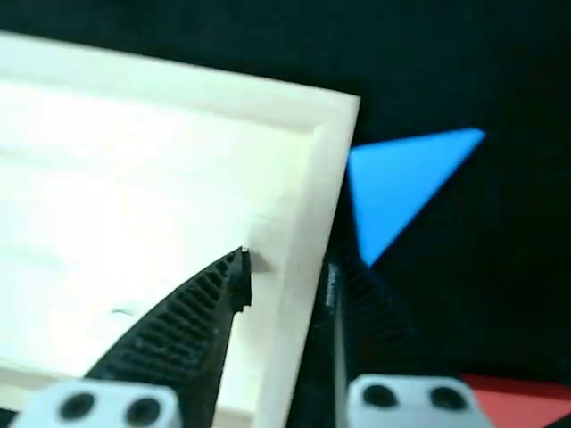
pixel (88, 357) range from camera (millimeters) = 141
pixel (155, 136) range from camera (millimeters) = 118
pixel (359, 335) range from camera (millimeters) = 92
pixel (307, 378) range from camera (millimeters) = 138
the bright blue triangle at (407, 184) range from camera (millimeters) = 109
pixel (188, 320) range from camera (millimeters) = 97
